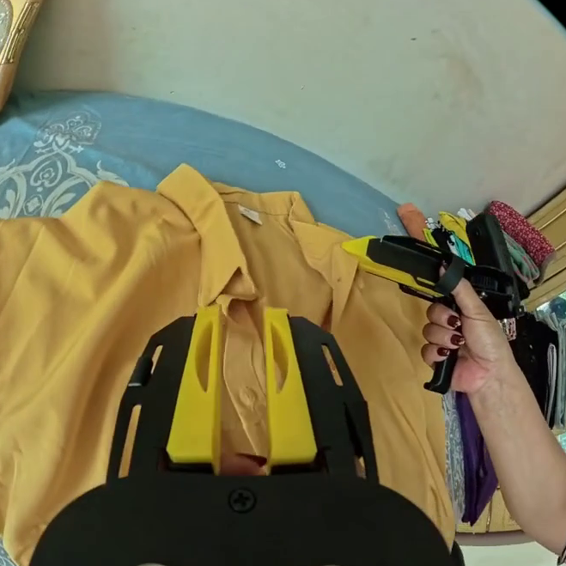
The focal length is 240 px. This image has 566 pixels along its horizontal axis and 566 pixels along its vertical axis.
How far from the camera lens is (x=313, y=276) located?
1.126 feet

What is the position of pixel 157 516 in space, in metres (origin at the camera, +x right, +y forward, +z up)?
(-0.026, 0.032, -0.051)

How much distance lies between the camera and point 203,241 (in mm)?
259

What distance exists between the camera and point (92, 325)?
14.7 centimetres

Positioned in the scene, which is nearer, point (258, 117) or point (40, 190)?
point (40, 190)

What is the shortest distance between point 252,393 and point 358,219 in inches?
18.46

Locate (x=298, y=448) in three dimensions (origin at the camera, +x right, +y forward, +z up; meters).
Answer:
(0.006, 0.059, -0.046)

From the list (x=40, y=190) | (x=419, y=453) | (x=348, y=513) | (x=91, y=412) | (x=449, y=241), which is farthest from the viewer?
(x=449, y=241)

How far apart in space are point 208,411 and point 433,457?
0.44 meters

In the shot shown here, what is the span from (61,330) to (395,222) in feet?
2.62

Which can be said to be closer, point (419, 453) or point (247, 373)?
point (247, 373)

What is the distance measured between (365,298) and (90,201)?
0.37 meters

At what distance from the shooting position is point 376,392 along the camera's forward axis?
0.973ft

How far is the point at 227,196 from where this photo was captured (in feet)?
1.05

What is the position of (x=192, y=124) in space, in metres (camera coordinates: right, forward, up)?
(-0.158, 0.397, 0.313)

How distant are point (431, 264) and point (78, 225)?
0.33 m

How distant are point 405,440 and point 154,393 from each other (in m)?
0.37

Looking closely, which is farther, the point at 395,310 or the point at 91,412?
the point at 395,310

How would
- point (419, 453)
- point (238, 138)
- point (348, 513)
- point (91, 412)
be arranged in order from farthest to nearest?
point (238, 138) > point (419, 453) > point (91, 412) > point (348, 513)

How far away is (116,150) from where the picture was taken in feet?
0.90

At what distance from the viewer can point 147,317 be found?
0.610ft

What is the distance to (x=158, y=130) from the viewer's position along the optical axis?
0.34m

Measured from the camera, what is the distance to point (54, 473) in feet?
0.25
